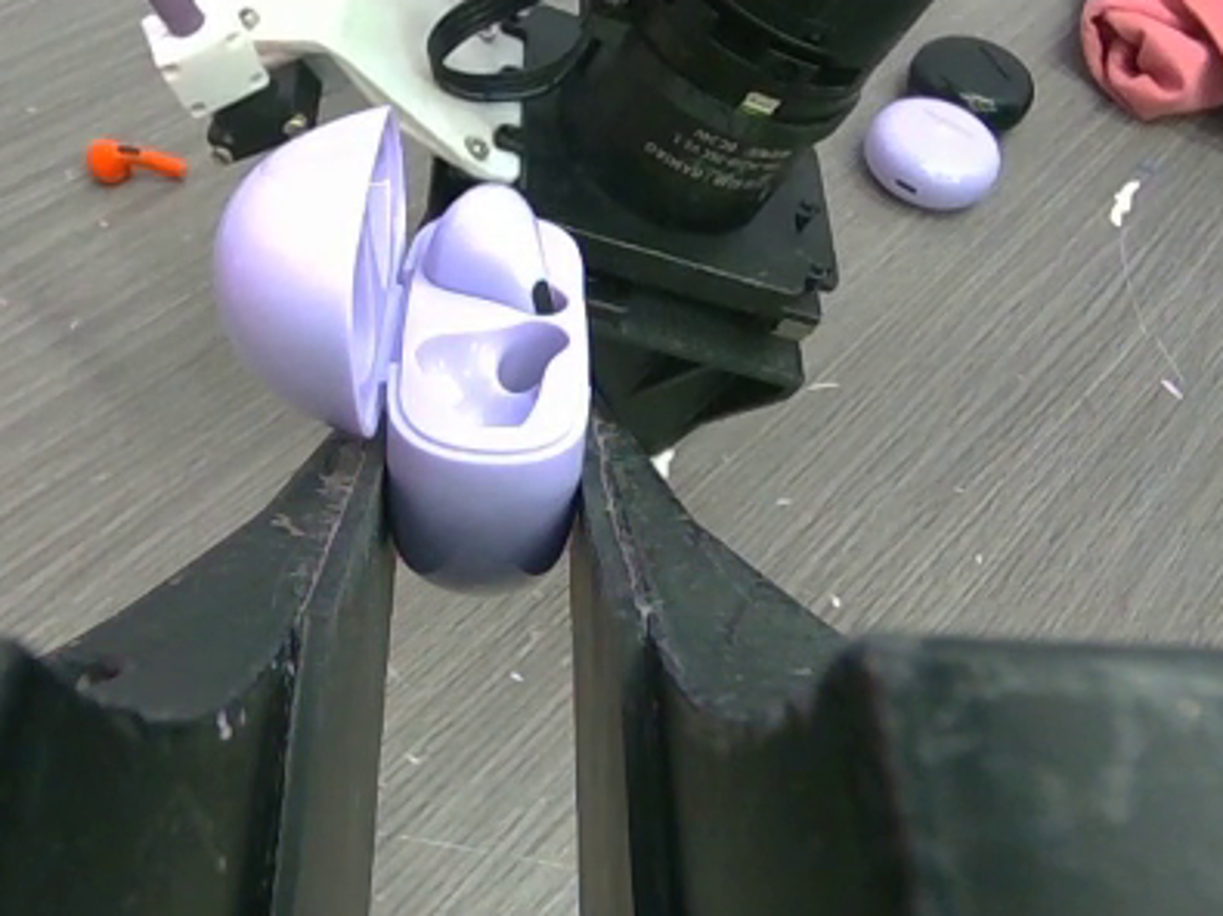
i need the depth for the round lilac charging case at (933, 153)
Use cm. 44.2 centimeters or so.
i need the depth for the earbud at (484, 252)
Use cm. 13.5 centimeters or so.
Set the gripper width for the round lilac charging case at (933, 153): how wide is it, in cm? About 4.9 centimeters, judging by the image.
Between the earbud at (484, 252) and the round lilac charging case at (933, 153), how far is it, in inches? Somewhere around 13.8 inches.
